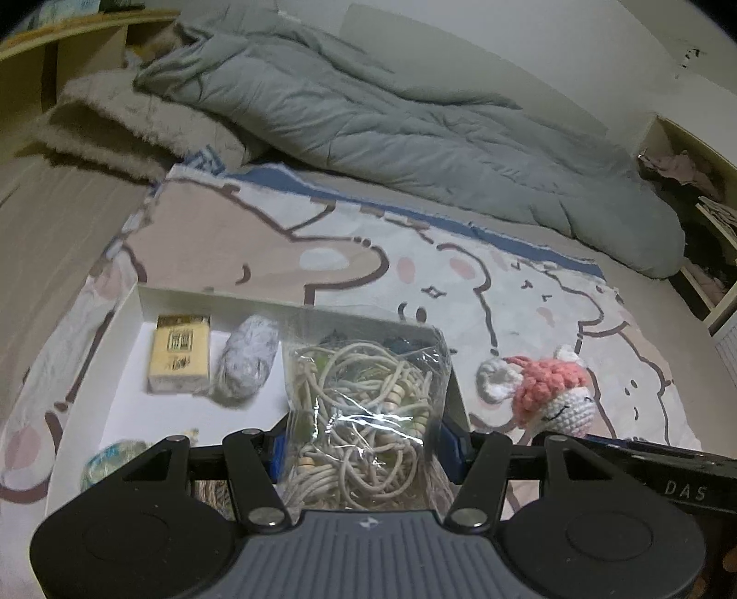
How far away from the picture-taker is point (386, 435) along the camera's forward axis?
0.125 m

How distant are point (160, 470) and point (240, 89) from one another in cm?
62.3

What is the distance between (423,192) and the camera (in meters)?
0.687

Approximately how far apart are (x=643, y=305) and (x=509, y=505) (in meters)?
0.823

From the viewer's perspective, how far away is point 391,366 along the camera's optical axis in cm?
14.4

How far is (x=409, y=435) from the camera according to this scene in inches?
4.94

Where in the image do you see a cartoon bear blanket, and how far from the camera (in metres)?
(530, 295), 0.543 metres

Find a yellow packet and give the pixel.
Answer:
(180,353)

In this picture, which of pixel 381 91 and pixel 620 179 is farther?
pixel 620 179

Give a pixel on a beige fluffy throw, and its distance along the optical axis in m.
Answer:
[134, 129], 0.395 m

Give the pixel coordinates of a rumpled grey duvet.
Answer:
[392, 125]

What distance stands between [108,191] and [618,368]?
92.5cm

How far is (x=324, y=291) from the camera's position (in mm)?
408

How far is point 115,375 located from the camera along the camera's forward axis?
24.4cm

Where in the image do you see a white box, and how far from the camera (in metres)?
(134, 314), 0.275 metres

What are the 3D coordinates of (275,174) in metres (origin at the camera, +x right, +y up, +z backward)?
(-0.150, 0.261, -0.499)

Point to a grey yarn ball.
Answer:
[244, 362]

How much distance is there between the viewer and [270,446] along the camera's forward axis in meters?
0.101

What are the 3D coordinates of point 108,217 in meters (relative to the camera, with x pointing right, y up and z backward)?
(-0.386, 0.178, -0.383)

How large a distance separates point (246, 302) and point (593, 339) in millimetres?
562

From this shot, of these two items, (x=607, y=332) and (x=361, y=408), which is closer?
(x=361, y=408)

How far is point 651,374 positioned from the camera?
0.515 meters

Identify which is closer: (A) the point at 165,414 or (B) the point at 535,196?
(A) the point at 165,414
